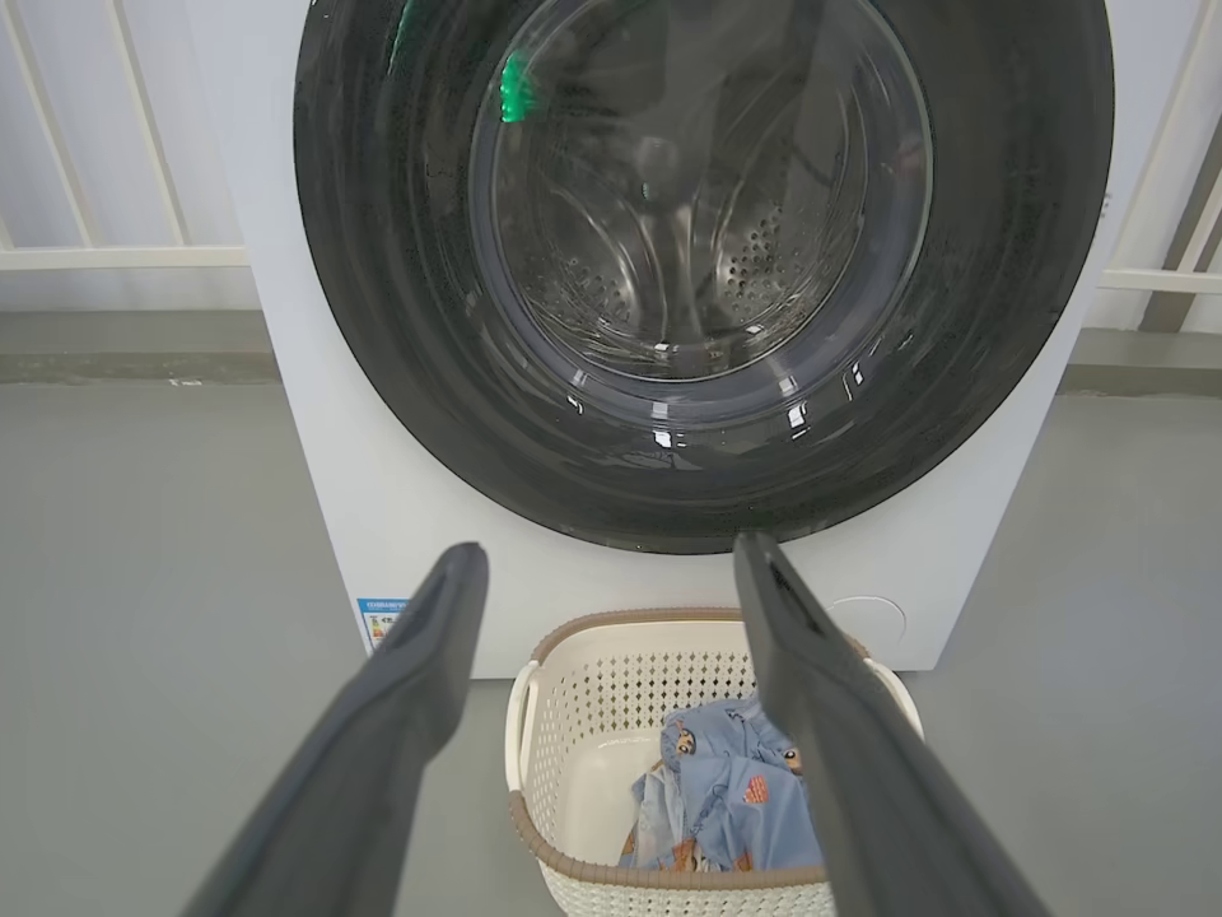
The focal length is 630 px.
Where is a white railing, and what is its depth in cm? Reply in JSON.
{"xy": [19, 255], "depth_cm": 117.4}
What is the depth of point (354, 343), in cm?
40.4
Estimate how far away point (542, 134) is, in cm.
40.0
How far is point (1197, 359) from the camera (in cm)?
130.0
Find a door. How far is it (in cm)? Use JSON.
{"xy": [387, 282], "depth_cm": 38.6}
